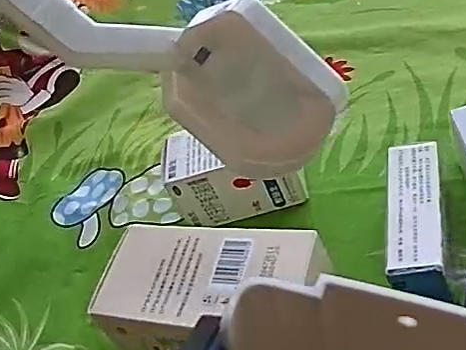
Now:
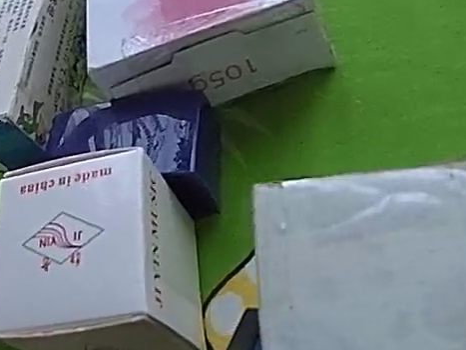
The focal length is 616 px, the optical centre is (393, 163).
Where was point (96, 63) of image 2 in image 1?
out of view
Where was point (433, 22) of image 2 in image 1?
out of view
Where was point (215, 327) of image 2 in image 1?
out of view
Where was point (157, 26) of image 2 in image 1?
out of view
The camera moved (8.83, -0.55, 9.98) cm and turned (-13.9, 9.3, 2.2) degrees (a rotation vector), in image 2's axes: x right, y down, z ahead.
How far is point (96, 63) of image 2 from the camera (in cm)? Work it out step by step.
In image 1: out of view, so can't triangulate
Depth ≈ 15.0 cm
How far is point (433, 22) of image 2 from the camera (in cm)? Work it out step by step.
In image 1: out of view, so can't triangulate
Depth ≈ 19.3 cm
